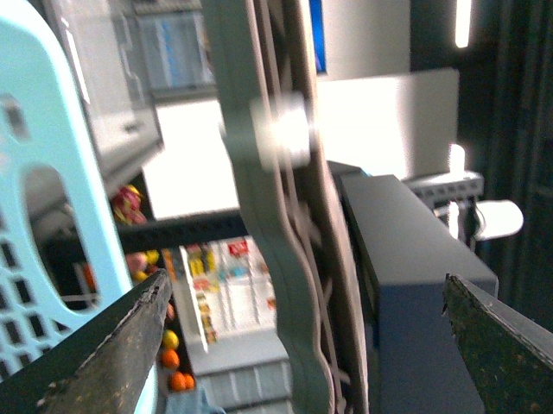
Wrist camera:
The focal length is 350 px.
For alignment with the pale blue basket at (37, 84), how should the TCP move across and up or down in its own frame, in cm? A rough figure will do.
left 15 centimetres, up 3 centimetres
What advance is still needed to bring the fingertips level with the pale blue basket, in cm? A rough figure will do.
14 centimetres
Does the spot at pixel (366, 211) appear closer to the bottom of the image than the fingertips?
no
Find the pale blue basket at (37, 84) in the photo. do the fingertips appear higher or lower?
lower
